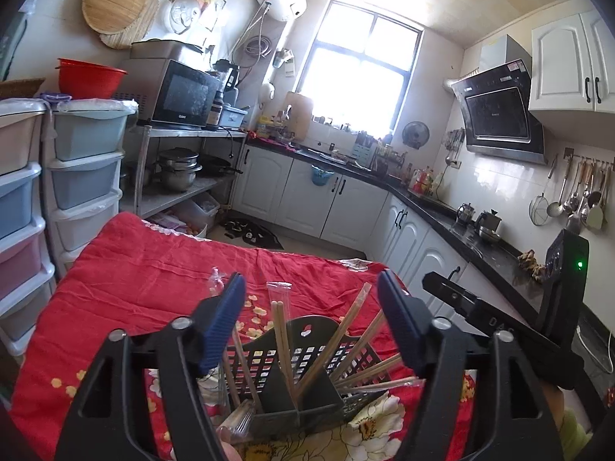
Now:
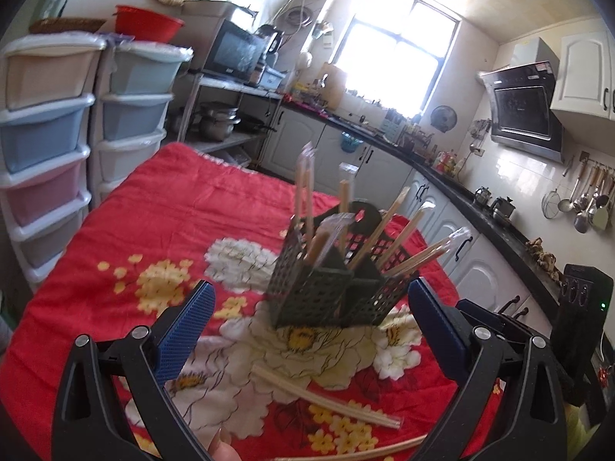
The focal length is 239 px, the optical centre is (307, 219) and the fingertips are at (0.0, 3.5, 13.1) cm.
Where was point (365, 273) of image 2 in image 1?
[318, 397]
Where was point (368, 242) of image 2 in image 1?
[322, 356]
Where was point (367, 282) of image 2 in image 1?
[322, 409]
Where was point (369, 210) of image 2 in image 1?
[319, 321]
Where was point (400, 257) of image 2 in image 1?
[367, 358]
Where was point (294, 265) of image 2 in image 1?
[235, 398]
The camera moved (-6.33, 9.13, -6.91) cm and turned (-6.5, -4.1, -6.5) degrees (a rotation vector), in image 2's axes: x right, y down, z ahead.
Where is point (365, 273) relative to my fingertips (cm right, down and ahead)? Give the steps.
Same point in image 1: (318, 397)
Lens distortion: too large to triangulate
Depth ~ 29.7 cm
Right of the camera ~ 7.4 cm
Down from the camera ~ 7.0 cm
Offset = (right, down, depth) - fingertips = (7.4, 7.0, 29.7) - (0.0, 3.5, 13.1) = (7.4, 3.5, 16.6) cm
Would closing now pinch that exact spot? no
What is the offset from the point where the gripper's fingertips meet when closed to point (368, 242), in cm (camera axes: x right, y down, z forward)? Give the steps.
Same point in image 1: (322, 356)
Lens distortion: too large to triangulate
Depth ~ 31.1 cm
Right of the camera ~ 8.2 cm
Down from the camera ~ 3.0 cm
Offset = (right, down, depth) - fingertips = (8.2, 3.0, 31.1) - (0.0, 3.5, 13.1) = (8.2, -0.5, 18.0) cm
Would closing now pinch that exact spot? no
